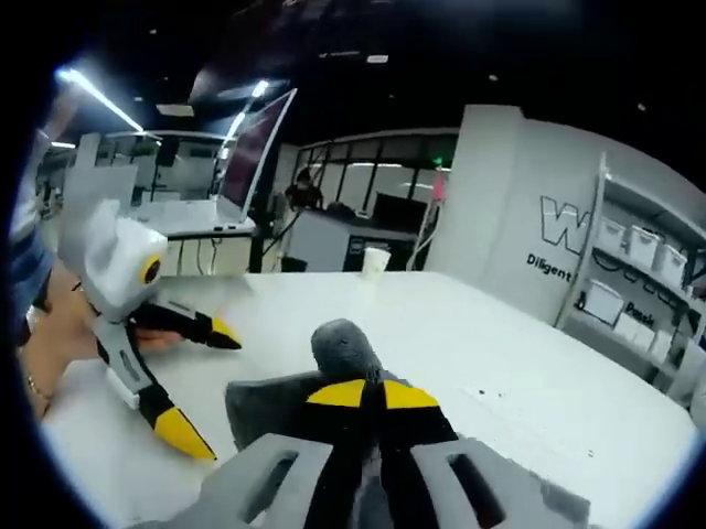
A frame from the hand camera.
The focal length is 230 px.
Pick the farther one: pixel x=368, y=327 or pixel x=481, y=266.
pixel x=481, y=266
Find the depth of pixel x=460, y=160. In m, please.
around 2.25 meters
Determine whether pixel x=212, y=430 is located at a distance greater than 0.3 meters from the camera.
no
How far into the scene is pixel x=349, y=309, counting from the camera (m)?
around 0.46 meters
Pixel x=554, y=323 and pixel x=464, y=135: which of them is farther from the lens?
pixel x=464, y=135
